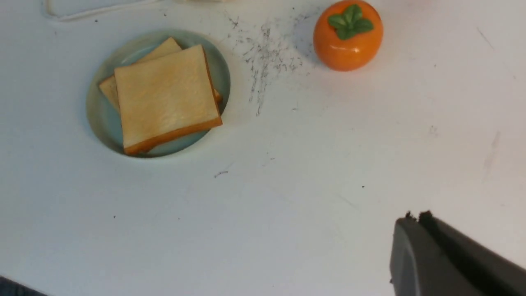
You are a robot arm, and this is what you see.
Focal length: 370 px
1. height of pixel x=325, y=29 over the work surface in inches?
2.2 inches
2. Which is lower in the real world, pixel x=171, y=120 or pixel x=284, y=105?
pixel x=284, y=105
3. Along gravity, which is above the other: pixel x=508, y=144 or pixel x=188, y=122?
pixel x=188, y=122
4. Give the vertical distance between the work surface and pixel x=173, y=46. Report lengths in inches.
0.8 inches
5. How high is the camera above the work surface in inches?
16.3 inches
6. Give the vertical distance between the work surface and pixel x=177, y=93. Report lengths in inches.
1.4 inches
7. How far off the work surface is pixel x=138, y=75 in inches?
1.3 inches
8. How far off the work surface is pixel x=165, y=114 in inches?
1.3 inches
